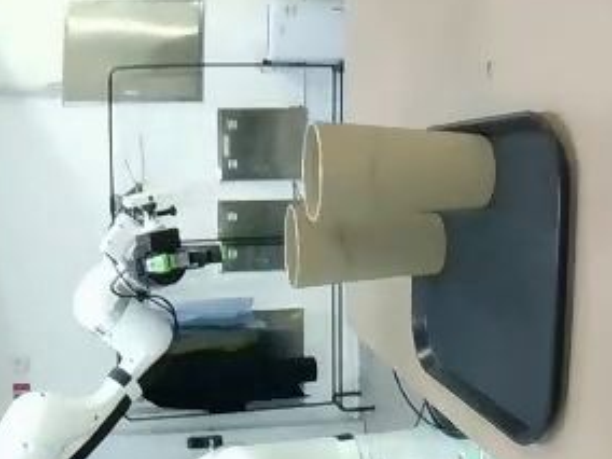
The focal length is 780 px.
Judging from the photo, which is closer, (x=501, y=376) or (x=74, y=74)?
(x=501, y=376)

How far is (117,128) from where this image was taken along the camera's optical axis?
14.147 ft

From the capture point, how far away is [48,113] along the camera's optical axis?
167.43 inches

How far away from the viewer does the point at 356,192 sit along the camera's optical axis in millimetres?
642

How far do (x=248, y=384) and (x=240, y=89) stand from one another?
1677 millimetres

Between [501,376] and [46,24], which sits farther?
[46,24]

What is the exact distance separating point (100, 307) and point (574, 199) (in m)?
0.879

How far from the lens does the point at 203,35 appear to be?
4390 millimetres

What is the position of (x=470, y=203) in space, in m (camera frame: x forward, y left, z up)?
(0.681, -0.144, 0.025)

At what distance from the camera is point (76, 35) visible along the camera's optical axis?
4.277m

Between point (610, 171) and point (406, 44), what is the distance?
492 mm

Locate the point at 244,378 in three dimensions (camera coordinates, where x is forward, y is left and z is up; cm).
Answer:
(436.4, 35.3, -83.4)

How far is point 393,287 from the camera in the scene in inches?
39.16

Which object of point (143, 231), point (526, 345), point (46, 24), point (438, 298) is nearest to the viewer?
point (526, 345)

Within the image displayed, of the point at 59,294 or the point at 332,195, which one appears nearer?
the point at 332,195

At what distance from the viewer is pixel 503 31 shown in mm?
650

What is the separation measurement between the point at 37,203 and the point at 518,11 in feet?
13.071

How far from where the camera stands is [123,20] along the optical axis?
431.8 centimetres

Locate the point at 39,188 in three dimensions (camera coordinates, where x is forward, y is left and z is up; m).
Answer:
(4.240, 1.491, 0.260)

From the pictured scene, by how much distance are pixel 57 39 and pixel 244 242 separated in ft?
5.247

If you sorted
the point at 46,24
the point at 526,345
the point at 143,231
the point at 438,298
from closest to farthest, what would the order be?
the point at 526,345 → the point at 438,298 → the point at 143,231 → the point at 46,24

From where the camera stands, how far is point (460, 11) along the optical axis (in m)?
0.750

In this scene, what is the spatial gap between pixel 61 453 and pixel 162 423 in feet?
10.915
